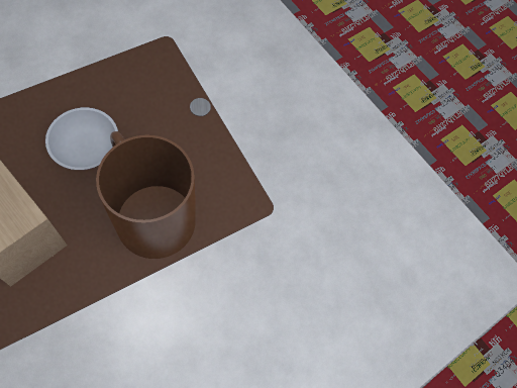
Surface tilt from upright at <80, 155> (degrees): 89
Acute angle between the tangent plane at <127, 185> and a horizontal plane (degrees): 89
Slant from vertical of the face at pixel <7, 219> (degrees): 90
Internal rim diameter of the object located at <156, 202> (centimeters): 8.2
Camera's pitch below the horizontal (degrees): 66
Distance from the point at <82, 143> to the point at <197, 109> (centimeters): 13.8
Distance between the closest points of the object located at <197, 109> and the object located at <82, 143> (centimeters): 9.1
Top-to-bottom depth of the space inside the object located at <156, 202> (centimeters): 10.8
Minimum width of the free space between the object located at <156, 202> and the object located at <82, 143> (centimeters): 1.8
